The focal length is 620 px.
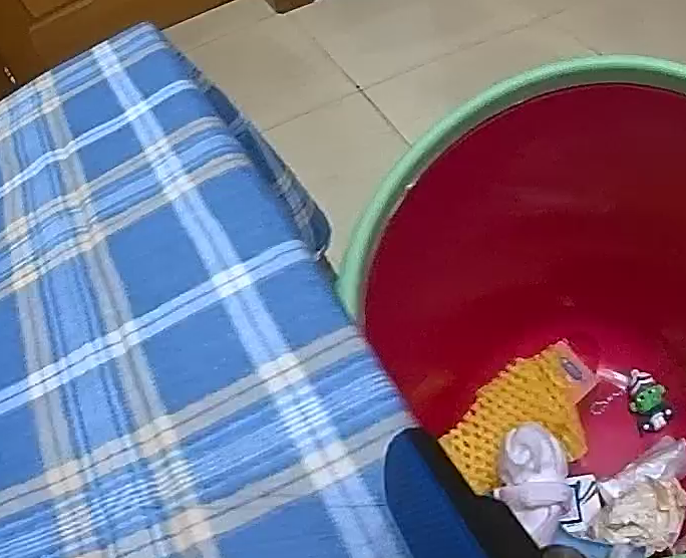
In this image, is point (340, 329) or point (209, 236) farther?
point (209, 236)

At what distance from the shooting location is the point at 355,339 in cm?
20.9

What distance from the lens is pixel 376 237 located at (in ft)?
0.933

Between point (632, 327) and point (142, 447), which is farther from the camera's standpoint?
point (632, 327)

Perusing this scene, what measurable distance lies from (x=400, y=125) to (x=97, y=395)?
3.410ft

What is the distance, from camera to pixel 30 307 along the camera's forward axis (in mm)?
250

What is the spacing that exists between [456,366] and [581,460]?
0.438ft

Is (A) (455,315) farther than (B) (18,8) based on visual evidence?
No

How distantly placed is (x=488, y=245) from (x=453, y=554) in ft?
0.933

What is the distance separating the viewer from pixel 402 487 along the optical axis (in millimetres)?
113

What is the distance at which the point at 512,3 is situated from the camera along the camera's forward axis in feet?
4.516

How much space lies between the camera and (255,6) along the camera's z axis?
1638 mm

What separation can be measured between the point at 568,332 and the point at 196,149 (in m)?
0.302

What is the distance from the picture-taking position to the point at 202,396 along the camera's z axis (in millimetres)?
206

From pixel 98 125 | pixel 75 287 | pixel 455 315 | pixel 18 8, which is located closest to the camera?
pixel 75 287

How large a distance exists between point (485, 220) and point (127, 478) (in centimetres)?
23.9

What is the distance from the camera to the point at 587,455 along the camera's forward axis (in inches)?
16.92

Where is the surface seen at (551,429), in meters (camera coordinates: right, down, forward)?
(0.139, 0.094, 0.376)

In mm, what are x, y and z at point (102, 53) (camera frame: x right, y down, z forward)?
(-164, -162, 393)

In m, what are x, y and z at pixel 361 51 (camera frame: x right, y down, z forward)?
(0.062, -0.521, 1.371)

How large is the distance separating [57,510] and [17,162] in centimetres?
23.4

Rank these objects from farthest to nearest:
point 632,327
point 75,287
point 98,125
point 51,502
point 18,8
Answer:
point 18,8 → point 632,327 → point 98,125 → point 75,287 → point 51,502

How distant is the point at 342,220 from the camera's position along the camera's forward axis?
1.050m
